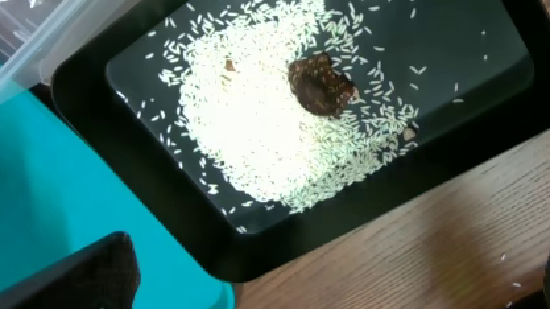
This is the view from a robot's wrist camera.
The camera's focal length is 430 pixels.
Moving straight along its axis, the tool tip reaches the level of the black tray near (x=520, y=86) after nineteen centimetres.
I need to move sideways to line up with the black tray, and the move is twelve centimetres right.
